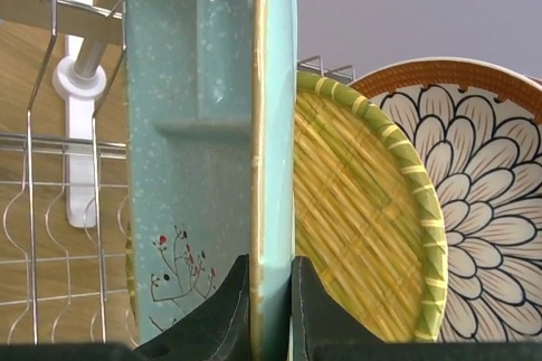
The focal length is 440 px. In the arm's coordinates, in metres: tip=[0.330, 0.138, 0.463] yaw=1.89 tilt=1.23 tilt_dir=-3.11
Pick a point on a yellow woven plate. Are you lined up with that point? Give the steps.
Yellow woven plate: pixel (364, 227)
Spot straight below the gripper: (188, 280)
Error right in the image ~ 0.052 m
Error up in the image ~ 0.021 m
Image right, in the arm's axes = (cos(yaw), sin(yaw)) = (cos(1.89), sin(1.89)) = (-0.314, 0.949)
Image up, in the arm's axes = (-sin(yaw), cos(yaw)) = (-0.949, -0.314)
Move = error right * image right + error up * image up = 0.052 * (-0.314, 0.949) + 0.021 * (-0.949, -0.314) = (-0.036, 0.043) m
Target = tip + move = (0.330, 0.138) + (-0.036, 0.043) = (0.294, 0.181) m
Distance to move = sqrt((-0.036)**2 + 0.043**2) = 0.056 m
Lined up (within 0.02 m)? 0.056 >= 0.02, so no
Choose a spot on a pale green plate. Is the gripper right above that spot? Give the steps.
Pale green plate: pixel (191, 104)
Spot straight below the gripper: (188, 280)
Error right in the image ~ -0.017 m
Error up in the image ~ 0.070 m
Image right, in the arm's axes = (cos(yaw), sin(yaw)) = (cos(1.89), sin(1.89)) = (-0.314, 0.949)
Image up, in the arm's axes = (-sin(yaw), cos(yaw)) = (-0.949, -0.314)
Move = error right * image right + error up * image up = -0.017 * (-0.314, 0.949) + 0.070 * (-0.949, -0.314) = (-0.061, -0.038) m
Target = tip + move = (0.330, 0.138) + (-0.061, -0.038) = (0.269, 0.100) m
Distance to move = sqrt((-0.061)**2 + (-0.038)**2) = 0.072 m
Lined up (within 0.02 m)? 0.072 >= 0.02, so no
